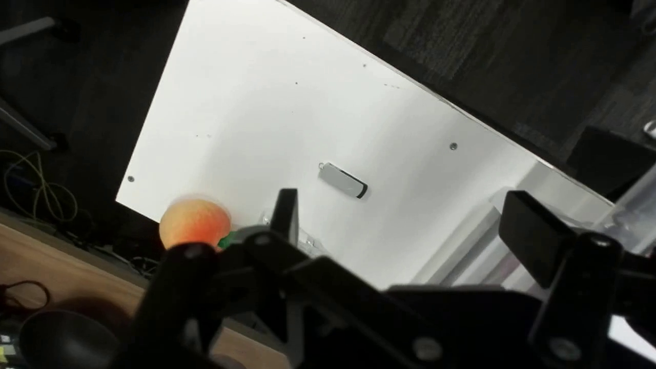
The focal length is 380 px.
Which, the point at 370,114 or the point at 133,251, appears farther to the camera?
the point at 133,251

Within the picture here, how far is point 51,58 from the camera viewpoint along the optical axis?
116.9 cm

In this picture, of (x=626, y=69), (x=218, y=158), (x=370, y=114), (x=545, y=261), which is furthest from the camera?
(x=626, y=69)

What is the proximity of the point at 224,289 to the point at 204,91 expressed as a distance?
336mm

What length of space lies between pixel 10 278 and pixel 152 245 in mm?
807

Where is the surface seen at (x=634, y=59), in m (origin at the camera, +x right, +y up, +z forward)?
(0.881, 0.367, 1.089)

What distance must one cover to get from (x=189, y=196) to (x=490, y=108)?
3.314 feet

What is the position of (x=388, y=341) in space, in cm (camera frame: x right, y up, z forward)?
(1.1, -2.9, 6.9)

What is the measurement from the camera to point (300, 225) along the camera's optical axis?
452mm

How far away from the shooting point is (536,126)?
1176mm

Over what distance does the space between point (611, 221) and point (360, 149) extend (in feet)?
0.760

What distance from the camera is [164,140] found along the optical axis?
16.71 inches

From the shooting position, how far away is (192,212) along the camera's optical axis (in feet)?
1.314

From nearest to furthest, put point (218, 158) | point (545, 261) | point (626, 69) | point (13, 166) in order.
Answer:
point (545, 261), point (218, 158), point (626, 69), point (13, 166)

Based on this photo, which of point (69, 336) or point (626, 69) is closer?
point (69, 336)

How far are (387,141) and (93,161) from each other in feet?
4.067

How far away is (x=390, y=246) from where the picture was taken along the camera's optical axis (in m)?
0.454

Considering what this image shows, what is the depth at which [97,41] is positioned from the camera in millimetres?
1140

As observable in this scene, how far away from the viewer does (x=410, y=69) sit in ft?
3.731

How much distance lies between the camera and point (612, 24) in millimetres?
1059

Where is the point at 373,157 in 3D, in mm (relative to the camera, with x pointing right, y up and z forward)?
(48, 32, 415)

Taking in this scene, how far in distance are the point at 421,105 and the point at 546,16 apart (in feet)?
3.057

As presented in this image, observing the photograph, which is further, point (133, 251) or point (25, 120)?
point (133, 251)
